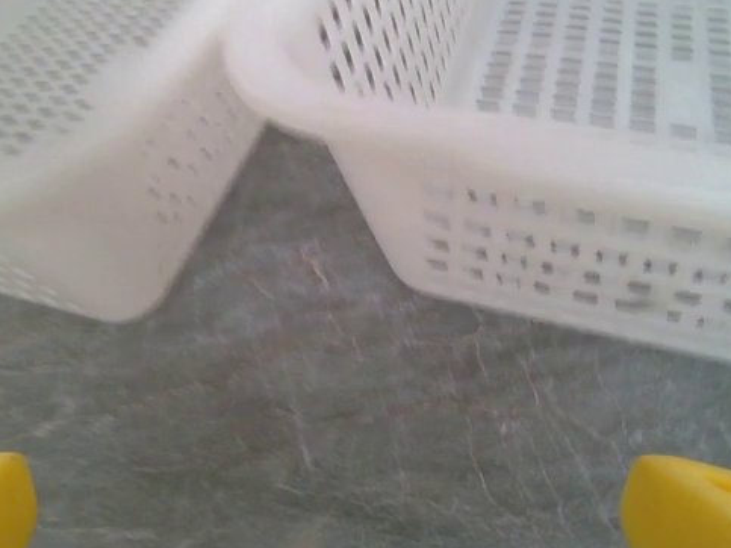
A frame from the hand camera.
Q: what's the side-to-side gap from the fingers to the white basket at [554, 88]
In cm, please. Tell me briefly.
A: Roughly 10.2 centimeters right.
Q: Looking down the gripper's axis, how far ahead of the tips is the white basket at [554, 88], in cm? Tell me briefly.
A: Roughly 20.7 centimeters ahead of the tips.
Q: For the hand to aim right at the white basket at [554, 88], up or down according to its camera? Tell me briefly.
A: Up in the wrist-cam view.
